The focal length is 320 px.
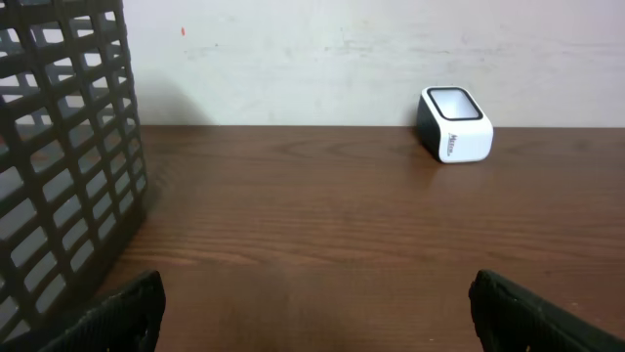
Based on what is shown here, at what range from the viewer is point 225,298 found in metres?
0.280

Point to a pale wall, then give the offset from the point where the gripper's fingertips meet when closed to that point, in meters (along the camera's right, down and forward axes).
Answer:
(292,59), offset (-0.037, -0.234, 0.446)

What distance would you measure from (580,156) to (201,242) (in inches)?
23.73

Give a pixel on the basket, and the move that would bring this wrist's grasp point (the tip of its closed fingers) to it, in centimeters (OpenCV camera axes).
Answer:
(68, 167), offset (-17.5, -4.0, 13.0)

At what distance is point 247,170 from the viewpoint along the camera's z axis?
0.466 m

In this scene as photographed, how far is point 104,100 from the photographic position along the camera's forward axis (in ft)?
0.872

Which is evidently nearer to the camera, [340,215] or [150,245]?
[150,245]

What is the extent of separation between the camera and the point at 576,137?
1.927ft

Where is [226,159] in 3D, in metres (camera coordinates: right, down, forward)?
(-0.137, -0.026, 0.491)

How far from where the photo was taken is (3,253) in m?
0.177

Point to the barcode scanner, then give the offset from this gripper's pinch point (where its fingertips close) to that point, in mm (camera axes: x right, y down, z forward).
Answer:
[455, 124], offset (208, -109, 368)

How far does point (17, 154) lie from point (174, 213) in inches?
8.16

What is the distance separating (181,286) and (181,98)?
15.22 inches

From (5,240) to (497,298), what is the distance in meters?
0.242

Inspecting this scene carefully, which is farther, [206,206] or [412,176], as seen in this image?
[412,176]

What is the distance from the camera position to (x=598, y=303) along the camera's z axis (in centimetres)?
28.2

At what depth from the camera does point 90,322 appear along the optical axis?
6.5 centimetres

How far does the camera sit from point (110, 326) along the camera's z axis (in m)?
0.072

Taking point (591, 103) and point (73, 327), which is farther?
point (591, 103)

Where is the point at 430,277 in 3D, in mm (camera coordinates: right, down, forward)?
(111, 97, 304)
